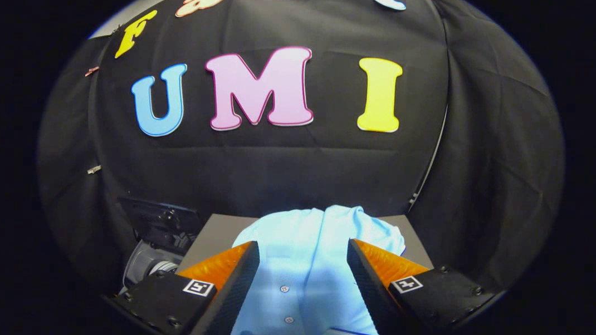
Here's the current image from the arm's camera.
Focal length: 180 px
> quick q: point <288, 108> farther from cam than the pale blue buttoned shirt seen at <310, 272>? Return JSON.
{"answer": true}
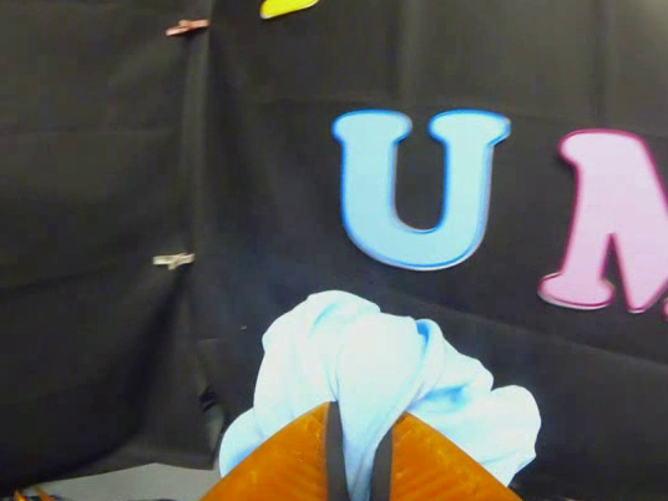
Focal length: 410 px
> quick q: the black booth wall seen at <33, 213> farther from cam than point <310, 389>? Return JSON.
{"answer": true}
